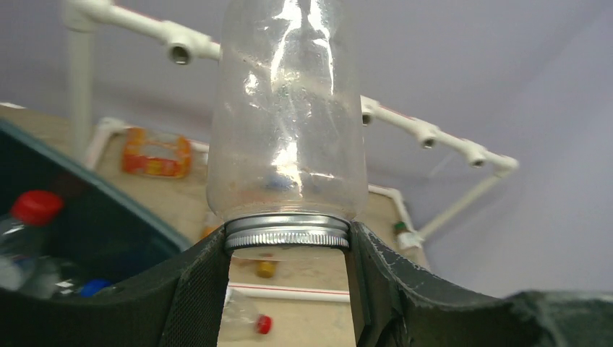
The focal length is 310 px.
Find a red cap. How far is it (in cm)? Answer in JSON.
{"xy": [37, 206], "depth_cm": 29.8}
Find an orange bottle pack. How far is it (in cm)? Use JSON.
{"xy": [156, 151], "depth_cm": 68.3}
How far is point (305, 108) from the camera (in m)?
0.13
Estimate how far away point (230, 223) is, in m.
0.13
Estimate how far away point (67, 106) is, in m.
0.70
